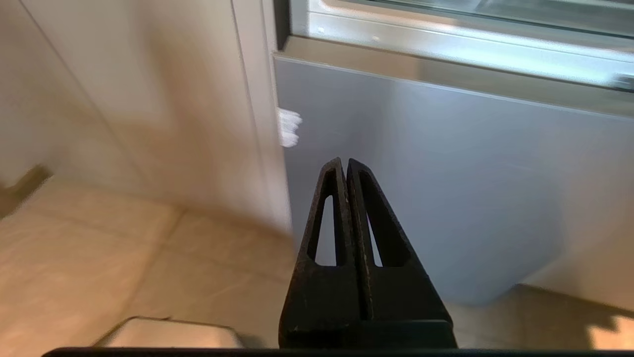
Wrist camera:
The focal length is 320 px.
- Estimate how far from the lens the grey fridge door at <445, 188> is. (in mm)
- approx. 597 millimeters
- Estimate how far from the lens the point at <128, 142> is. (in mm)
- approx. 943 millimeters
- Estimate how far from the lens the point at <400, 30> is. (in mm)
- approx. 468 millimeters
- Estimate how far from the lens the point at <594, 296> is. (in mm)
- approx. 912 millimeters
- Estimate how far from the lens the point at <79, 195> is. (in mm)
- approx. 1254 millimeters
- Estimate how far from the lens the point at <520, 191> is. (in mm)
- approx. 556 millimeters
